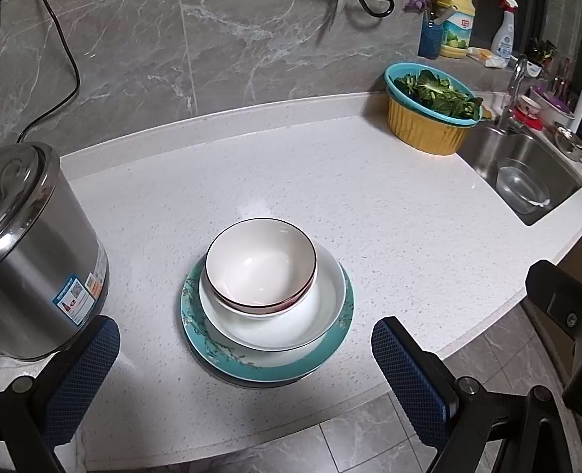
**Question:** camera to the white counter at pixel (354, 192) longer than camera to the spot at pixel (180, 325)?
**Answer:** yes

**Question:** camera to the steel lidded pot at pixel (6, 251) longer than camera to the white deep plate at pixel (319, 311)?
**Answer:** no

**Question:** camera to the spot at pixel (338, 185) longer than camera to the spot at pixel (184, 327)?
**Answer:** yes

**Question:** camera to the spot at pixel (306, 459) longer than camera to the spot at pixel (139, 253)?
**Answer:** yes

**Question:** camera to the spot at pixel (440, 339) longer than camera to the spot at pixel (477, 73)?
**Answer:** no

